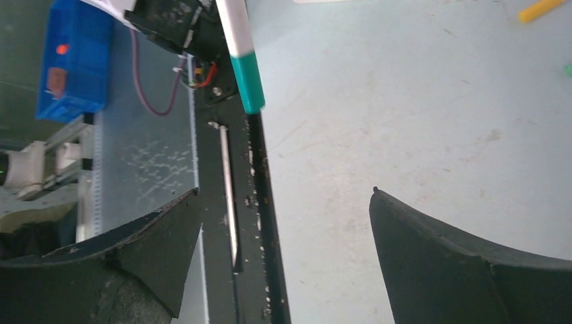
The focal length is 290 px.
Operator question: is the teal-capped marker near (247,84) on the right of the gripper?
No
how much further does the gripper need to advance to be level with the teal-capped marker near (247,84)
~41 millimeters
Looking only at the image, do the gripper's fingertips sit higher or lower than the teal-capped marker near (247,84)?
Lower
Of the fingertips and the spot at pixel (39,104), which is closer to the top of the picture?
The spot at pixel (39,104)
